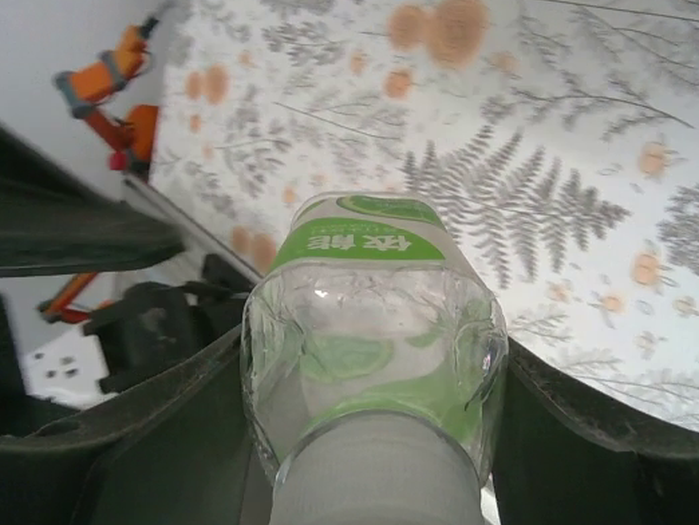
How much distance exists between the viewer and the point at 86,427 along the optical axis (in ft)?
0.248

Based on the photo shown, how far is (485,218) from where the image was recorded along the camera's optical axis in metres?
0.343

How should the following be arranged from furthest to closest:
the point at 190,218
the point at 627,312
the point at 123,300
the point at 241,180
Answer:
the point at 190,218 > the point at 241,180 > the point at 123,300 > the point at 627,312

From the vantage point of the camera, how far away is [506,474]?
0.112 m

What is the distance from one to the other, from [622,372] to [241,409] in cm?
24.9

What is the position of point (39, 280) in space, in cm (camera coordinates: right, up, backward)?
(-39.4, -2.3, -68.6)

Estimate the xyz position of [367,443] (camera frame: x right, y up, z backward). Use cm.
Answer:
(0.3, -3.2, -9.3)

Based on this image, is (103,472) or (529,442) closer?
(103,472)

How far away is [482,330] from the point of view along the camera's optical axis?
12.2cm

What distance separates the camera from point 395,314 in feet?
0.383

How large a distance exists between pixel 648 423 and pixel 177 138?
59.8 centimetres

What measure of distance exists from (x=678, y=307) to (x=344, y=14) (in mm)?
315

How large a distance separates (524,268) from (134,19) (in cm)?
54.6

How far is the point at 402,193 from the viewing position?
0.388 m

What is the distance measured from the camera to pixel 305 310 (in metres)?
0.119

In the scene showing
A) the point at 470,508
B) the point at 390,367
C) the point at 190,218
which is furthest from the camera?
the point at 190,218

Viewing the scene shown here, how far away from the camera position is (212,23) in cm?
53.3

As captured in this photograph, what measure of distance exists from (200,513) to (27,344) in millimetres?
738

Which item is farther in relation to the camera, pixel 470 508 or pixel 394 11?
pixel 394 11

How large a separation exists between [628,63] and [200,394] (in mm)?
283

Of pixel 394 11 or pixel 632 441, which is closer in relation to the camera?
pixel 632 441

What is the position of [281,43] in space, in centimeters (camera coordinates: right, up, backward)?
(-5.9, 19.2, -46.5)

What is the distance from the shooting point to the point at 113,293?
760mm
